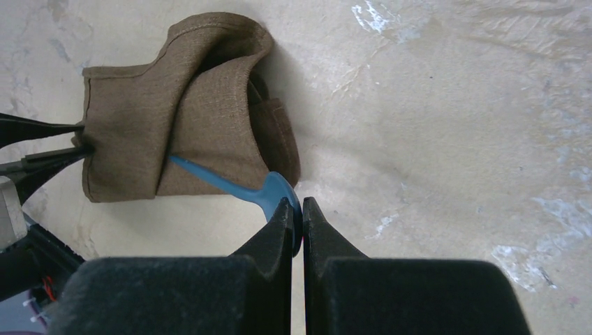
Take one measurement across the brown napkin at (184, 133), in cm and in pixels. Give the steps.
True size ≈ 13.4 cm
Opposite edges: (173, 25), (191, 194)
Size in the image = √((191 − 173)² + (194 − 25)²) = 170 px
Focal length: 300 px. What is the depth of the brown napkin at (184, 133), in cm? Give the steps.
Distance = focal length × true size / size in the image = 300 × 13.4 / 170 = 23.6 cm
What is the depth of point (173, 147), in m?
0.246
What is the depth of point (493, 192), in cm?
17.7
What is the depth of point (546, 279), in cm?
17.4
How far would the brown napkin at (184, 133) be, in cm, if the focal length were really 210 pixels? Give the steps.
Distance = focal length × true size / size in the image = 210 × 13.4 / 170 = 16.6 cm
